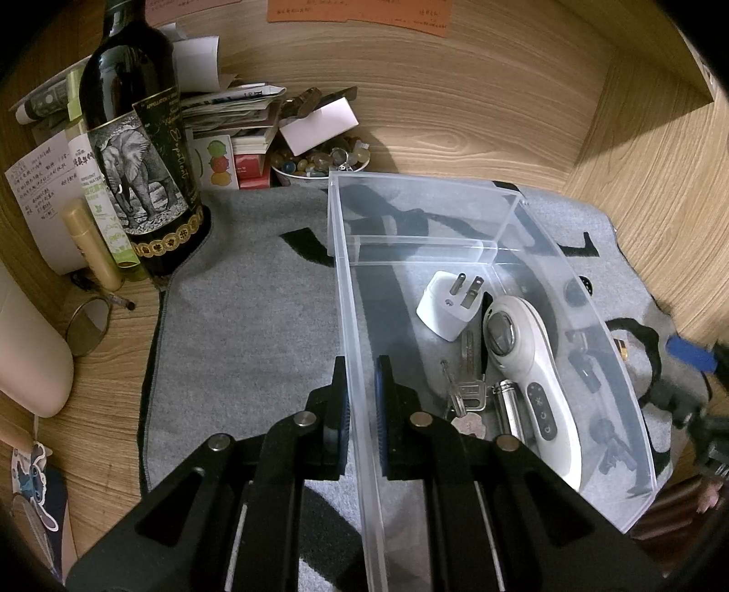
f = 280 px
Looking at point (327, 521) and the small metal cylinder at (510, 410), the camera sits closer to point (327, 521).
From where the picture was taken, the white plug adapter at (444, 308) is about 17.5 cm away.
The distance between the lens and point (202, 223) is 18.8 cm.
